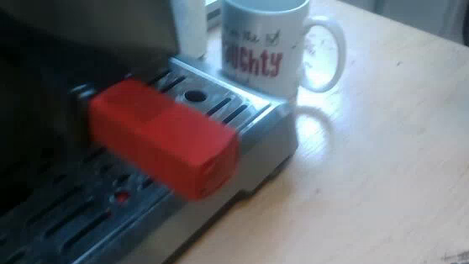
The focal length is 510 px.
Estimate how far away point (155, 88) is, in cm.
40.2
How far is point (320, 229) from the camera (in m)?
0.375
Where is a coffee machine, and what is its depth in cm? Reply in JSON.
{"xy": [86, 196], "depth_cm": 31.0}
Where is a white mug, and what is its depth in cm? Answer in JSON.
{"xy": [267, 23], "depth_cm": 40.1}
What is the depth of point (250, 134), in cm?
37.0
